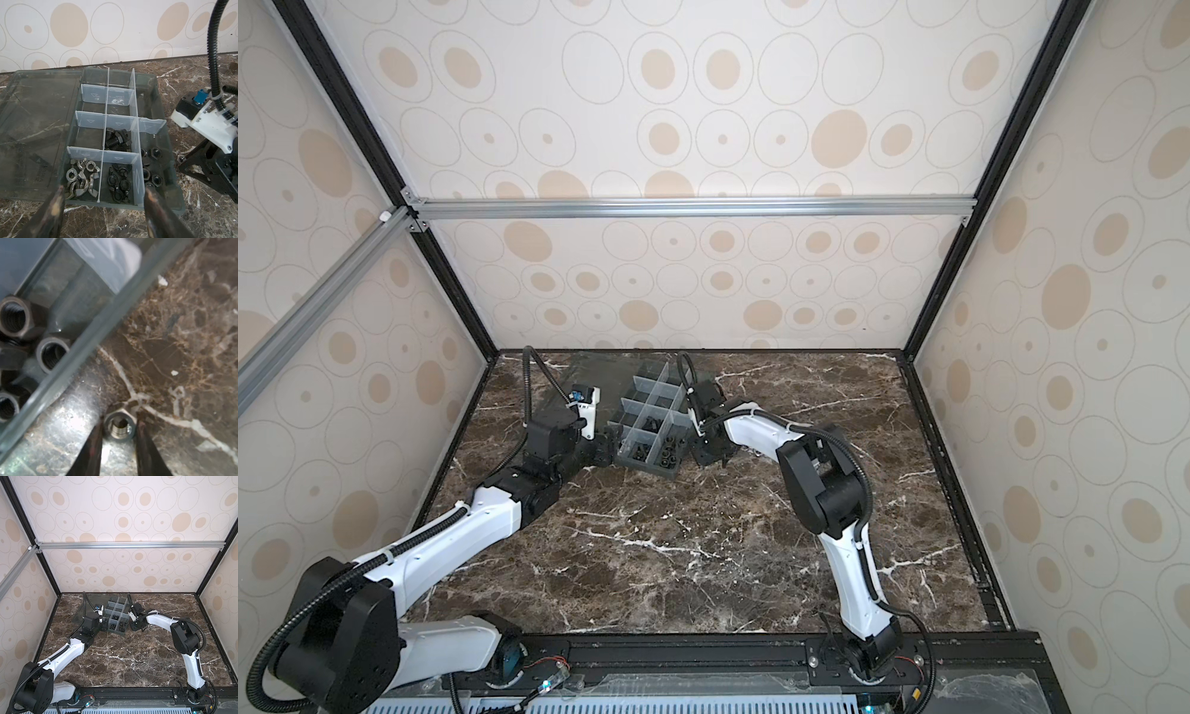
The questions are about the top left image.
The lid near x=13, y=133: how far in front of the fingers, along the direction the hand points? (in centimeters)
About 18.8 cm.
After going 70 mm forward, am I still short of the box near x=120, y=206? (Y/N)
N.
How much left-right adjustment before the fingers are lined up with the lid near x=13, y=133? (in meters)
From here, 0.200 m to the left.
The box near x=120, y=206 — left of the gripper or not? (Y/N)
N.
